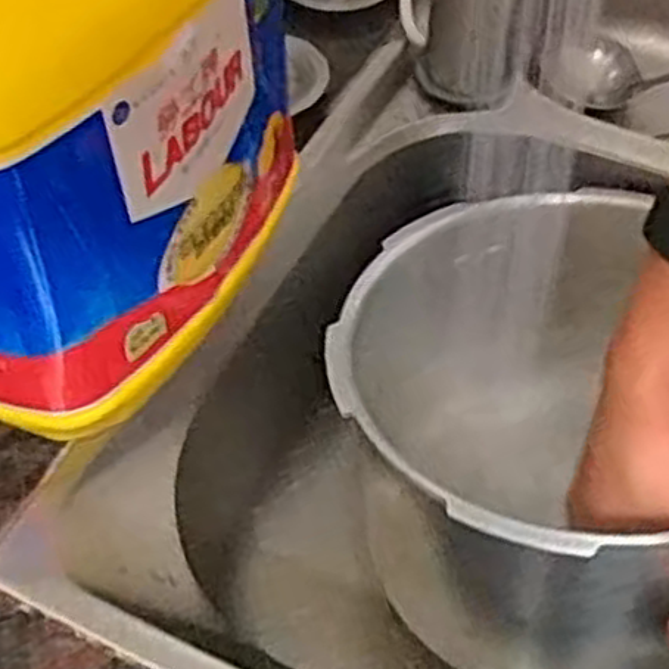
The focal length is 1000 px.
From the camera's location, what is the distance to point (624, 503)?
18.17 inches

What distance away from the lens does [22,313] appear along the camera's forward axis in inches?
14.12

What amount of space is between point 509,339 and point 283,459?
0.537ft

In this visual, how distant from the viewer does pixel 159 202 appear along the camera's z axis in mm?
376

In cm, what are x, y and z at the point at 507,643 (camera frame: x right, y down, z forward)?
(9.4, 16.2, 55.6)

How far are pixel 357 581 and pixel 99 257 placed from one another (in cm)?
34.5

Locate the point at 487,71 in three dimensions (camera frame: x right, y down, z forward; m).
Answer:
(0.100, -0.172, 0.632)

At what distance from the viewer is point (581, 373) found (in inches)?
26.12

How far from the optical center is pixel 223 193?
0.42 metres

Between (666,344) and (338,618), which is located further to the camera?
(338,618)

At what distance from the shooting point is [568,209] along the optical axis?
2.021 ft

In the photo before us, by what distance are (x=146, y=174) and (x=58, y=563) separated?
166 mm

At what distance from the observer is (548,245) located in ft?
2.06

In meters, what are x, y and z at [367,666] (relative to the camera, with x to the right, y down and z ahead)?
(0.021, 0.188, 0.606)

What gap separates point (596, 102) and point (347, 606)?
0.50 meters

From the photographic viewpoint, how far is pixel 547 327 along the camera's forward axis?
65.4cm

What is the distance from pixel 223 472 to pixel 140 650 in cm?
23.5

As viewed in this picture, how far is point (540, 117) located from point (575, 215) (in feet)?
0.23

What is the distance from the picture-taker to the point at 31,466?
1.478ft
